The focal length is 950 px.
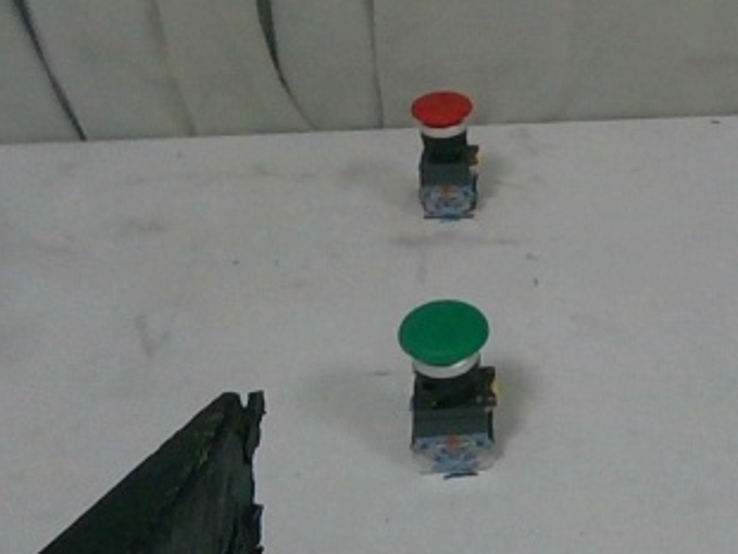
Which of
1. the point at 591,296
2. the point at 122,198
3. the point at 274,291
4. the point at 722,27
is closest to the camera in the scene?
the point at 591,296

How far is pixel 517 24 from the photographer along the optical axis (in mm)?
643

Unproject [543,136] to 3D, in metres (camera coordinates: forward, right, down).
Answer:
(0.684, 0.129, -0.103)

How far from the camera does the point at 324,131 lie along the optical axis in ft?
2.39

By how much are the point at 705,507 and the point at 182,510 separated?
36.5 cm

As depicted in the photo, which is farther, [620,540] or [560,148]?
[560,148]

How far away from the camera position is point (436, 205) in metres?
0.61

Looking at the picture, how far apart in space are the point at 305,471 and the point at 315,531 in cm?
3.5

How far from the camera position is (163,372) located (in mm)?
529

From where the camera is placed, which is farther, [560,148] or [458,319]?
[560,148]

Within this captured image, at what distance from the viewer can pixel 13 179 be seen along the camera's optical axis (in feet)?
2.37

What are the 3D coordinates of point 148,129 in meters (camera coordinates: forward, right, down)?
(0.743, -0.163, -0.113)

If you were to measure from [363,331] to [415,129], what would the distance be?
0.769 ft

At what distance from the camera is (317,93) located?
0.70 metres

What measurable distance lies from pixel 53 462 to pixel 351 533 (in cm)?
15.5

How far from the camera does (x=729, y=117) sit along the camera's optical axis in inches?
26.61

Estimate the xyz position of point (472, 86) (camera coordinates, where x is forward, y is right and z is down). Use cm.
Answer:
(68.4, 7.6, -13.9)

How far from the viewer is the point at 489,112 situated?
698 mm

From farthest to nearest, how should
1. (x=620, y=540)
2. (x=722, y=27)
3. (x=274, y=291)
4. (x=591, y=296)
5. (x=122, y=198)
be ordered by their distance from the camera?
(x=122, y=198)
(x=722, y=27)
(x=274, y=291)
(x=591, y=296)
(x=620, y=540)

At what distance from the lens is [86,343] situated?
0.56m

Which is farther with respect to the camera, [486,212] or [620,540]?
[486,212]

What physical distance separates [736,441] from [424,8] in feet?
1.18

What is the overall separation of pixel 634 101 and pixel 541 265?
0.20 meters
